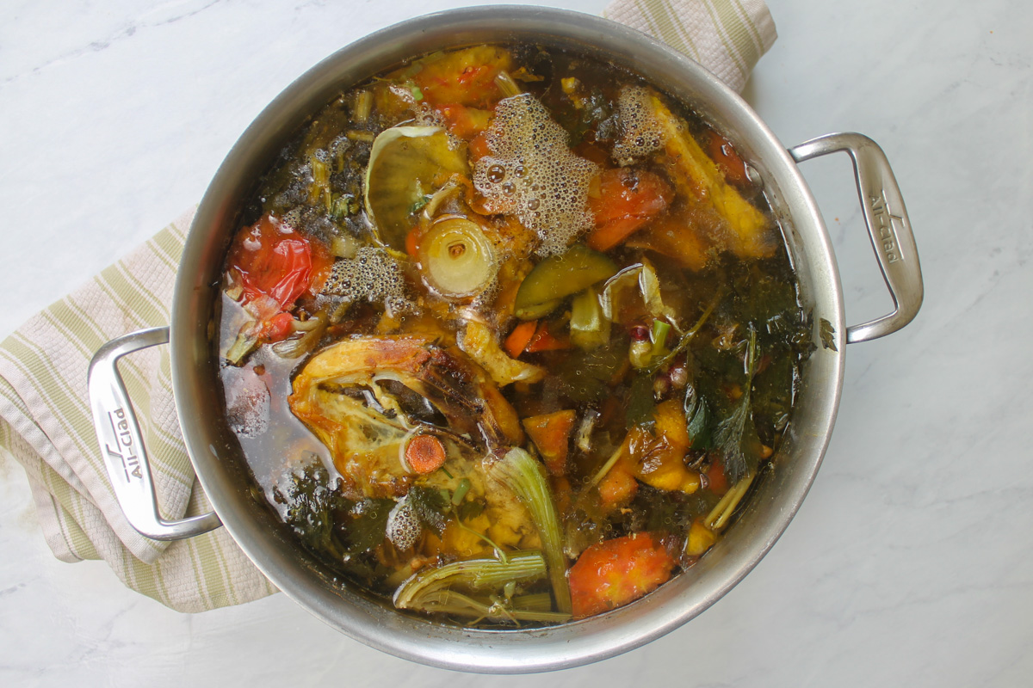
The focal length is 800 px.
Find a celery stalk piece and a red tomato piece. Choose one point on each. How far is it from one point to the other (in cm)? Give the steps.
Celery stalk piece: pixel (541, 512), depth ≈ 37.0 cm
Red tomato piece: pixel (618, 573), depth ≈ 38.0 cm
Gap in the image plane ≈ 4.8 cm
Depth gap = 38.0 - 37.0 = 1.0 cm
Distance = sqrt(gap in the image plane^2 + depth gap^2) = sqrt(4.8^2 + 1.0^2) = 4.9 cm
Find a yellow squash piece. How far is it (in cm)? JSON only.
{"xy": [712, 186], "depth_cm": 37.2}
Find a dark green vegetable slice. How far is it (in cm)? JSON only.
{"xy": [561, 279], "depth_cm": 36.3}
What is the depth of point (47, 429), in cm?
42.6
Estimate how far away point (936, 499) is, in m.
0.48
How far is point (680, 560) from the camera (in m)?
0.39
